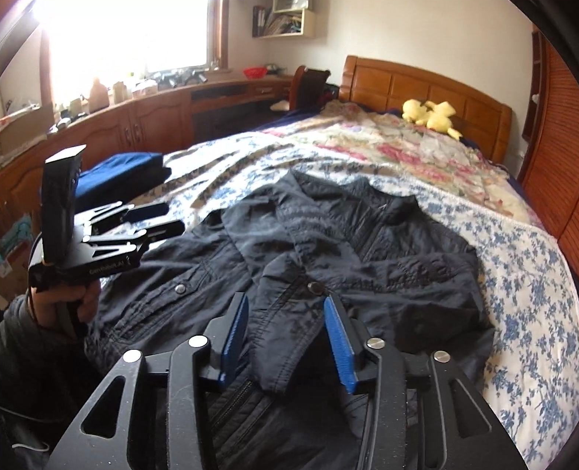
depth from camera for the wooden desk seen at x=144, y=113 0.87 m
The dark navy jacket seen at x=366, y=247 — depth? 0.39 m
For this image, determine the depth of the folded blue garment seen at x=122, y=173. 0.43 m
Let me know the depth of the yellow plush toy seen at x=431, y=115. 1.20 m
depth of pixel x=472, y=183 0.73 m
